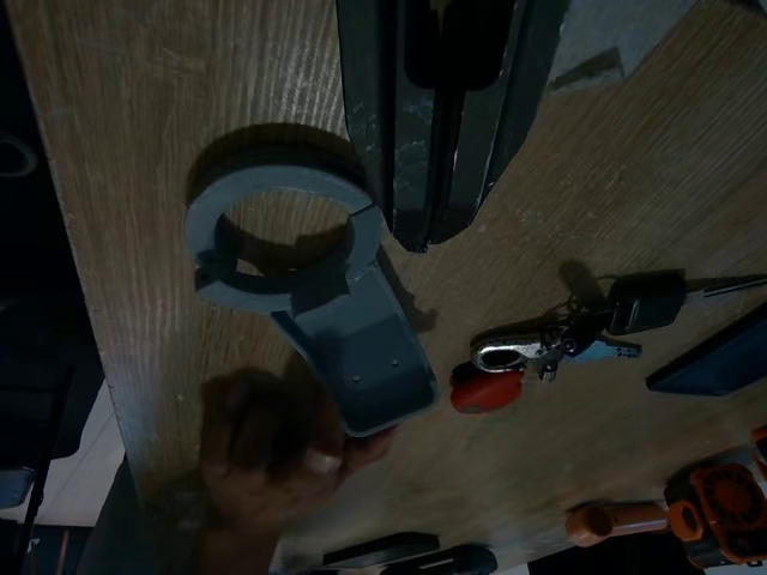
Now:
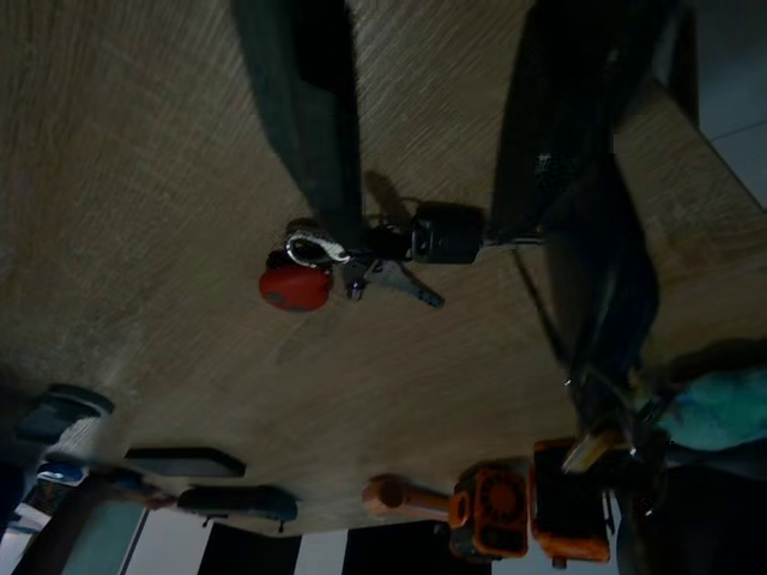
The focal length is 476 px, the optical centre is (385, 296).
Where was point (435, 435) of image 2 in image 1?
[636, 457]
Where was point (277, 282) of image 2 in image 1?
[470, 395]
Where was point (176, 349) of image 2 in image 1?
[364, 469]
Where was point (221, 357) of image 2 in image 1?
[408, 462]
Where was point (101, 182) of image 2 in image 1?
[285, 371]
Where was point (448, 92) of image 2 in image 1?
[638, 176]
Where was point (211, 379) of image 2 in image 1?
[399, 481]
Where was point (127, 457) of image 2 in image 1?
[324, 562]
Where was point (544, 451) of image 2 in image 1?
[766, 436]
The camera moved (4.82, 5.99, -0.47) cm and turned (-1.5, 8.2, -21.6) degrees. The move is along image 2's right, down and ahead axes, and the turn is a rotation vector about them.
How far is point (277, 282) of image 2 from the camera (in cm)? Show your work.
Match in image 1: (470, 395)
Lens distortion: small
Corrected for the turn = (470, 395) rotated by (1.5, -8.2, 21.6) degrees = (363, 393)
Disparity in y = 393 - 282 = 111 px
Pixels from centre = 393 - 296 = 97 px
Depth = (focal length · move down - pixels from centre · move ahead) / disparity = (476 · 5.99 - 97 · (-0.47)) / 111 = (2851.24 - (-45.59)) / 111 = 2896.83 / 111 = 26.1 cm
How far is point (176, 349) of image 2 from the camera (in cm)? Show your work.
Match in image 1: (364, 469)
Lens distortion: small
Corrected for the turn = (364, 469) rotated by (1.5, -8.2, 21.6) degrees = (235, 427)
Disparity in y = 427 - 349 = 78 px
Pixels from centre = 427 - 296 = 131 px
Depth = (focal length · move down - pixels from centre · move ahead) / disparity = (476 · 5.99 - 131 · (-0.47)) / 78 = (2851.24 - (-61.57)) / 78 = 2912.81 / 78 = 37.3 cm
